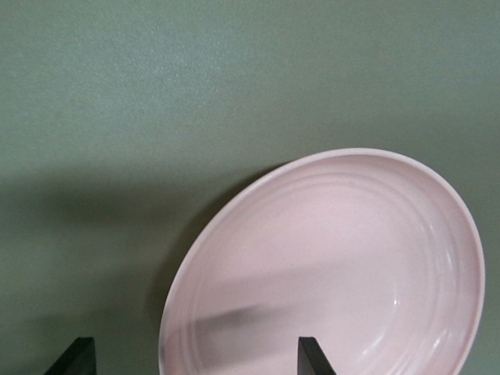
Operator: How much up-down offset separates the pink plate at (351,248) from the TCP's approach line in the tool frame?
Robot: 38 mm up.
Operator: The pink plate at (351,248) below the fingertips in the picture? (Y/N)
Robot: N.
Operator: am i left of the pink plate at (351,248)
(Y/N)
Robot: Y.
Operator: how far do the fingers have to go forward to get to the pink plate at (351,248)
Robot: 43 mm.
